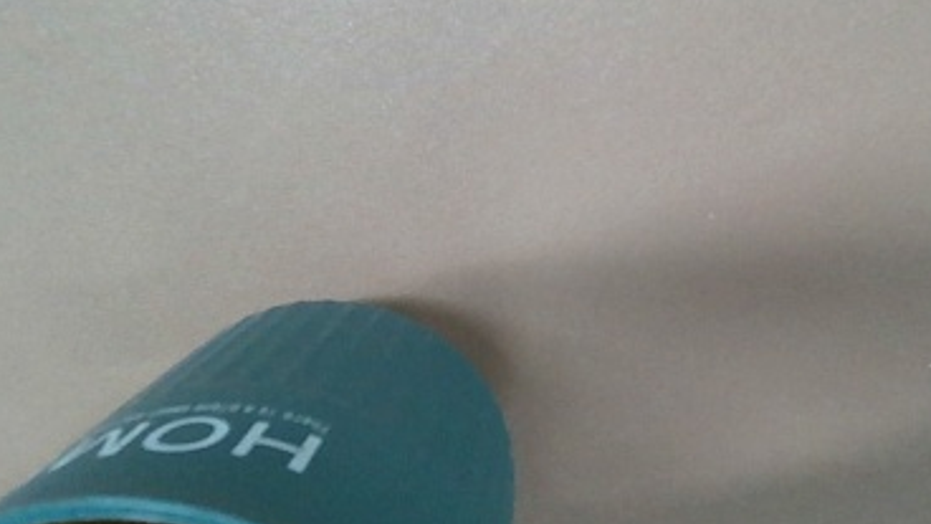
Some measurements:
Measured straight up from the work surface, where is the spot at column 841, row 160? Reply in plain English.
Its height is 0.0cm.

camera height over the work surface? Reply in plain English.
It's 21.0cm up.

